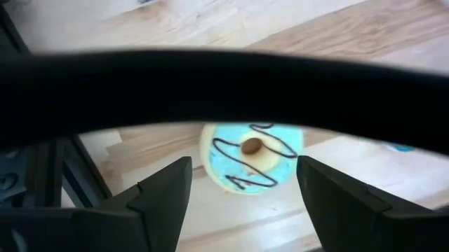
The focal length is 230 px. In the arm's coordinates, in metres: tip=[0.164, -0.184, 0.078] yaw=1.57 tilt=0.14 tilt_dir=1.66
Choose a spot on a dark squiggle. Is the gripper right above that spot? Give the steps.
Dark squiggle: pixel (256, 127)
Spot straight below the gripper: (227, 125)
Error right in the picture ≈ 0.022 m
Error up in the picture ≈ -0.002 m
Picture right, in the arm's axes = (cos(yaw), sin(yaw)) = (cos(1.57), sin(1.57)) = (0.001, 1.000)
Picture up, in the arm's axes = (-sin(yaw), cos(yaw)) = (-1.000, 0.001)
Move = error right · picture right + error up · picture up = 0.022 · (0.001, 1.000) + (-0.002) · (-1.000, 0.001) = (0.002, 0.022) m
Target = tip + move = (0.164, -0.184) + (0.002, 0.022) = (0.166, -0.162) m
Distance to move = √(0.002² + 0.022²) = 0.022 m
Lined up (within 0.02 m)? 0.022 ≥ 0.02, so no
